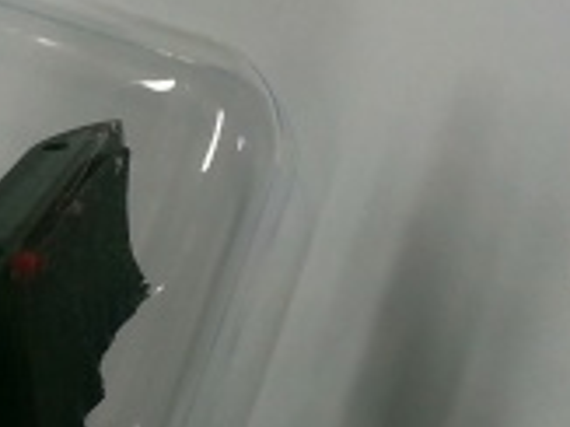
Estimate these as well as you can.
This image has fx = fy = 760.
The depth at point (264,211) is 0.164 metres.
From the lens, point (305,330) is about 0.160 metres away.
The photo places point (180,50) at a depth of 0.171 metres.
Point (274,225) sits 0.164 metres from the camera.
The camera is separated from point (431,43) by 0.164 metres.
